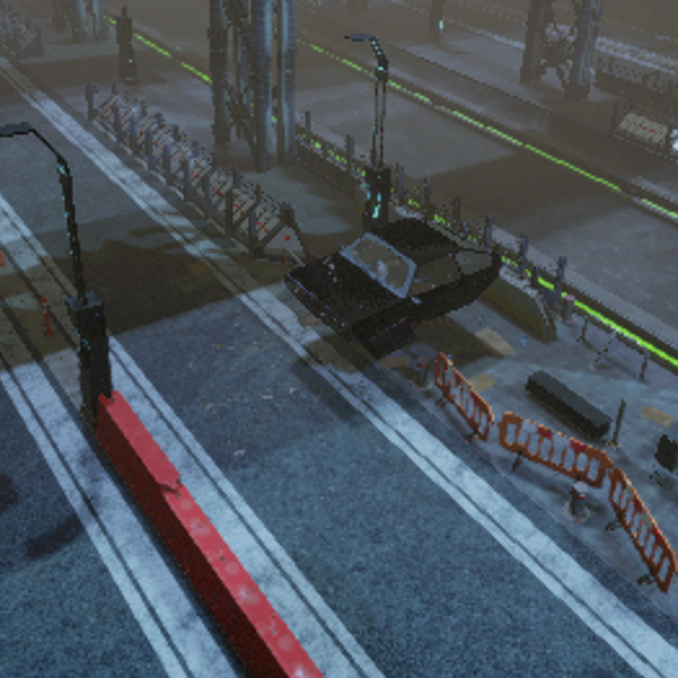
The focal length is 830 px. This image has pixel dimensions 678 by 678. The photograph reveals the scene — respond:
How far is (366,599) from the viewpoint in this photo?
12.6 meters

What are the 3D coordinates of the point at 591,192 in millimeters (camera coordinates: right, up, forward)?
(8541, 4976, 26662)

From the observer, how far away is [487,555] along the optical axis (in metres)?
13.2

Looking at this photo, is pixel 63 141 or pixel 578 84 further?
pixel 578 84

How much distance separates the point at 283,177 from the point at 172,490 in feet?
43.9

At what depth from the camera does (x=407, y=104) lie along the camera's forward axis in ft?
109

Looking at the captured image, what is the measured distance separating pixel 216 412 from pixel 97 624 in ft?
14.7

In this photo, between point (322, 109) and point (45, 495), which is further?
point (322, 109)

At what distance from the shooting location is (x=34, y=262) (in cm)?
2011

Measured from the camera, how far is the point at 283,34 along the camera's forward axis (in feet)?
73.7

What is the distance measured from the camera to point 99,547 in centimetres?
1338

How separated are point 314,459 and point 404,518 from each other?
6.60 ft

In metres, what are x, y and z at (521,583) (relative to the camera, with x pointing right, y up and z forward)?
(2.80, -3.57, 12.75)

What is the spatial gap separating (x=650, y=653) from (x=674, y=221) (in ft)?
54.0

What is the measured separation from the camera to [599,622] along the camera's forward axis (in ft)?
40.0

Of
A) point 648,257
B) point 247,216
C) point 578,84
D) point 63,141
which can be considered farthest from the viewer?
point 578,84

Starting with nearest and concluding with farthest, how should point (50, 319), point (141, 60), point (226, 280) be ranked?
1. point (50, 319)
2. point (226, 280)
3. point (141, 60)

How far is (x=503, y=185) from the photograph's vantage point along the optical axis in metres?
27.0

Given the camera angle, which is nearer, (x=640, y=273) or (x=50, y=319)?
(x=50, y=319)

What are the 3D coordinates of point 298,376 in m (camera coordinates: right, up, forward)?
(-0.70, -0.63, 16.73)

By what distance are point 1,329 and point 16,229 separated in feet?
14.8

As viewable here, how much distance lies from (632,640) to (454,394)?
5.25 meters

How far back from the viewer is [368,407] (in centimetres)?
1599
